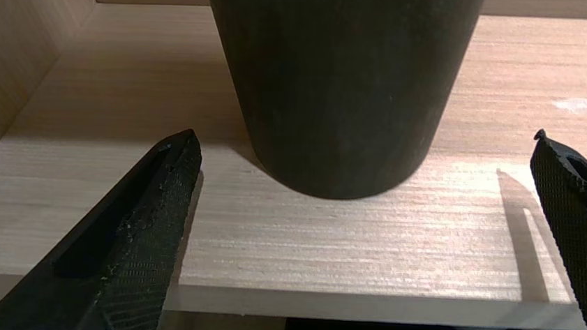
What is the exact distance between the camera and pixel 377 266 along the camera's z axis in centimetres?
11.5

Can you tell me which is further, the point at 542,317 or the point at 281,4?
the point at 542,317

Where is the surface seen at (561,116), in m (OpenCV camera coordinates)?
(0.093, -0.017, 0.149)

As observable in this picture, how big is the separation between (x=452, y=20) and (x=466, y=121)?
2.68 inches

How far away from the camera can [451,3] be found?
8.4 cm

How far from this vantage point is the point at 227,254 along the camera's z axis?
119 mm

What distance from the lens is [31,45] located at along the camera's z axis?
165 millimetres

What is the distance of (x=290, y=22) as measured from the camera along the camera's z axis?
0.09 metres

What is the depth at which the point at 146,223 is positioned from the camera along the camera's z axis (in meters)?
0.08

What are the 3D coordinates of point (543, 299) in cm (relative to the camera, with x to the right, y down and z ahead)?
(6.2, 3.4, 10.7)

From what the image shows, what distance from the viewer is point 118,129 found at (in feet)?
0.50

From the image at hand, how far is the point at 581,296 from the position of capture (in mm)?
86

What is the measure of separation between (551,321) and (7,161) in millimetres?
165

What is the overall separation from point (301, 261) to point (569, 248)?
0.06 metres

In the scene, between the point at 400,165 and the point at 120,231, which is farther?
the point at 400,165

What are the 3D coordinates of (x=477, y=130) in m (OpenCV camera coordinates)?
(0.061, -0.011, 0.146)

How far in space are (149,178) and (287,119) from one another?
0.113ft

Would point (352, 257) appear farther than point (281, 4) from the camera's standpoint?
Yes

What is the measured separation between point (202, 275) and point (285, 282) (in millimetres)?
21

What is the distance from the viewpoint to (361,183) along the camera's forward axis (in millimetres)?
124

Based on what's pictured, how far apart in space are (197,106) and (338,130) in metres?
0.07

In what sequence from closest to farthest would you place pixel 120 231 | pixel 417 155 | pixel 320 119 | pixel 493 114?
pixel 120 231 < pixel 320 119 < pixel 417 155 < pixel 493 114

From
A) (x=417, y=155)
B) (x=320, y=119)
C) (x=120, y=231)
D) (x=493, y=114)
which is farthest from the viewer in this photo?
(x=493, y=114)
